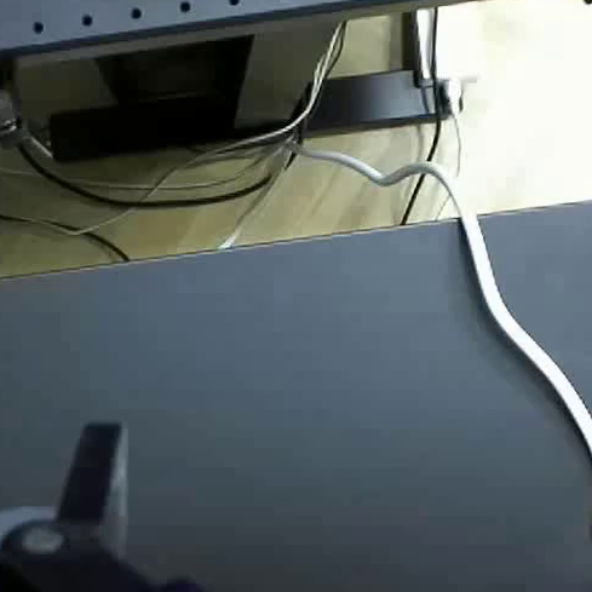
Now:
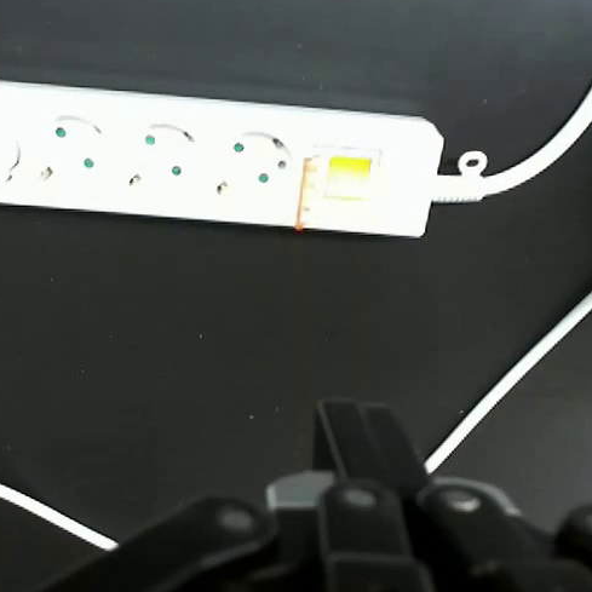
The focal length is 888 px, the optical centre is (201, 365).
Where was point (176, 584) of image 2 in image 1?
on the gripper
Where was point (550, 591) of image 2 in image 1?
on the gripper
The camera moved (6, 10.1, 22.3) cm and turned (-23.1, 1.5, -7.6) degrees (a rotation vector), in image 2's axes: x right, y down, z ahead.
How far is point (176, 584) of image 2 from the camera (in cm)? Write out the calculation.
Match in image 1: it moves with the camera, so can't triangulate
Depth by eye ≈ 10.6 cm
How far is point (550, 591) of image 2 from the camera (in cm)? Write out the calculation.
Match in image 1: it moves with the camera, so can't triangulate
Depth by eye ≈ 9.9 cm
